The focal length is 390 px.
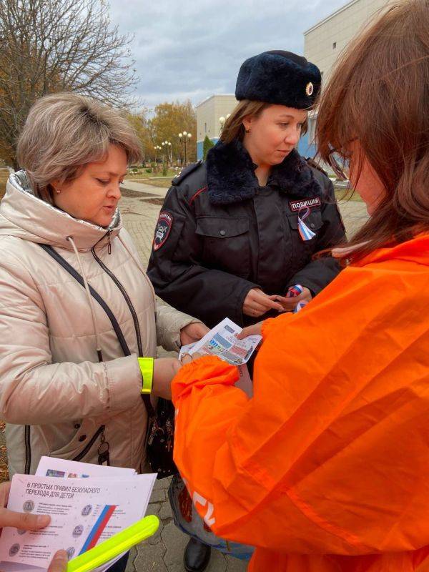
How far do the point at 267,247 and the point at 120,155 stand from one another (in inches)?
33.2

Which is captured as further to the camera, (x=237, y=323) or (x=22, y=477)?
(x=237, y=323)

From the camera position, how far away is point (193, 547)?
81.8 inches

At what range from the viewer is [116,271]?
1532 millimetres

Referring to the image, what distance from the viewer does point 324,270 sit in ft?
6.88

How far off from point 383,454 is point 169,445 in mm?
1233

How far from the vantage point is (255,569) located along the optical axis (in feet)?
3.26

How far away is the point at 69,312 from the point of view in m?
1.35

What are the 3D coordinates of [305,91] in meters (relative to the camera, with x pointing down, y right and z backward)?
(-0.91, 0.43, -1.81)

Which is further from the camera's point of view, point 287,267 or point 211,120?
point 211,120

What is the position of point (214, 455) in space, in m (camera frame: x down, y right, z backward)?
(0.37, 0.00, -0.84)

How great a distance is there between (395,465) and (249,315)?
1.42 meters

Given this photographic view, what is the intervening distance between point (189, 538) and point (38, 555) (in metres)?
1.40

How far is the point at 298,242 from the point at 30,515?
163cm

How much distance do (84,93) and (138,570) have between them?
1349 centimetres

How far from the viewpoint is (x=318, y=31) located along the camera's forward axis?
39812 mm

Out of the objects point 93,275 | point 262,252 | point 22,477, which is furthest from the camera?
point 262,252

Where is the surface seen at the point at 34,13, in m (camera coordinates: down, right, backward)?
(-7.65, -5.05, -10.84)

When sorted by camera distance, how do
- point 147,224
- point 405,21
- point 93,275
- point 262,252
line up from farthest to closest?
point 147,224, point 262,252, point 93,275, point 405,21

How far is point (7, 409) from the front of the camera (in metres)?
1.20

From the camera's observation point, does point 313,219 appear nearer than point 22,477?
No

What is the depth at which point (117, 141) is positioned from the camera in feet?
4.90

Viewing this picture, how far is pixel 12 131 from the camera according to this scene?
1294 cm
